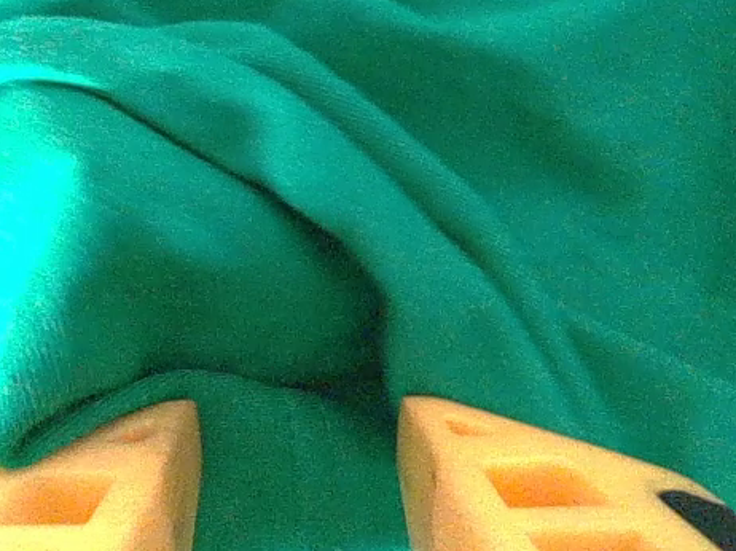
Question: How do I get my jaws over to the green cloth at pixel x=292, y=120? Need all three directions.
Answer: Left 0 cm / up 4 cm / forward 2 cm

